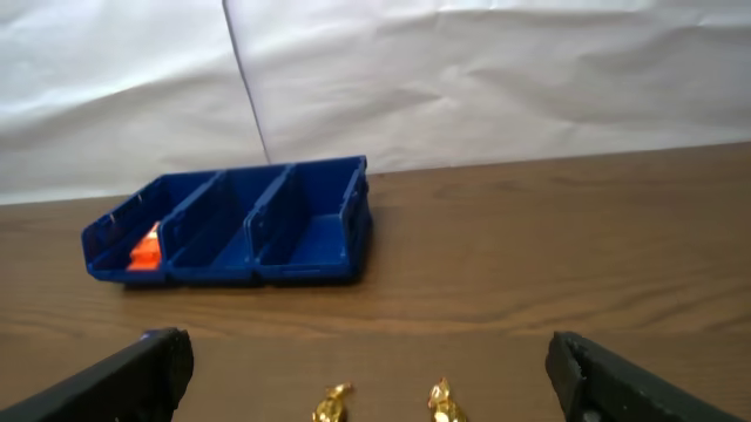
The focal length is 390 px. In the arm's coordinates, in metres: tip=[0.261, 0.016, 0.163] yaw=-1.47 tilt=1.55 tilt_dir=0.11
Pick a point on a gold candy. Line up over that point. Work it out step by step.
Gold candy: at (437, 402)
Spot straight below the gripper: below the picture
Gap right in the picture ≈ 0.015 m
Gap up in the picture ≈ 0.095 m
Picture right, in the arm's axes = (cos(yaw), sin(yaw)) = (cos(-1.47), sin(-1.47)) = (0.101, -0.995)
Picture up, in the arm's axes = (-sin(yaw), cos(yaw)) = (0.995, 0.101)
Move = gap right * picture right + gap up * picture up = 0.015 * (0.101, -0.995) + 0.095 * (0.995, 0.101) = (0.096, -0.005) m
Target = tip + move = (0.261, 0.016) + (0.096, -0.005) = (0.357, 0.011) m
Length of the move = sqrt(0.096^2 + (-0.005)^2) = 0.096 m
Lined up before the move (within 0.02 m)? 0.096 >= 0.02, so no
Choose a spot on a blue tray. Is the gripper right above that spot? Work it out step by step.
Blue tray: at (264, 224)
Spot straight below the gripper: below the picture
Gap right in the picture ≈ -0.136 m
Gap up in the picture ≈ 0.264 m
Picture right, in the arm's axes = (cos(yaw), sin(yaw)) = (cos(-1.47), sin(-1.47)) = (0.101, -0.995)
Picture up, in the arm's axes = (-sin(yaw), cos(yaw)) = (0.995, 0.101)
Move = gap right * picture right + gap up * picture up = -0.136 * (0.101, -0.995) + 0.264 * (0.995, 0.101) = (0.249, 0.162) m
Target = tip + move = (0.261, 0.016) + (0.249, 0.162) = (0.510, 0.178) m
Length of the move = sqrt(0.249^2 + 0.162^2) = 0.297 m
Lined up (within 0.02 m)? 0.297 >= 0.02, so no
